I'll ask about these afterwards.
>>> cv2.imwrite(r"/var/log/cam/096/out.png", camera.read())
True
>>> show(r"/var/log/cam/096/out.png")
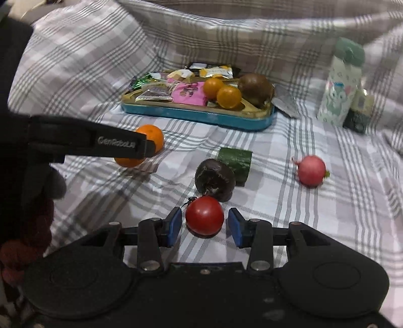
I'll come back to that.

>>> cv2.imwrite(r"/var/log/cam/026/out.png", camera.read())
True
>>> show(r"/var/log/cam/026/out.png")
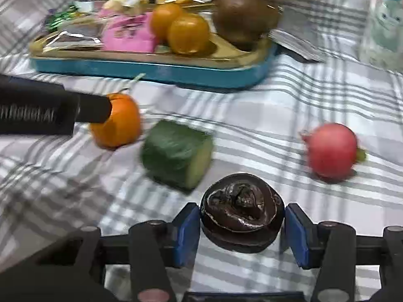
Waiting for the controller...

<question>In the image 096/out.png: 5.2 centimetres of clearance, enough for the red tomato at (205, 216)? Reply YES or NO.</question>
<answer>YES</answer>
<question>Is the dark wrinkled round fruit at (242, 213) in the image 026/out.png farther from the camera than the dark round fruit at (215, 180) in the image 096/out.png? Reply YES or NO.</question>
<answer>NO</answer>
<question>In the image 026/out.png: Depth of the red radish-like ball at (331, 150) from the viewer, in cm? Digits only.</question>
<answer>18.2</answer>
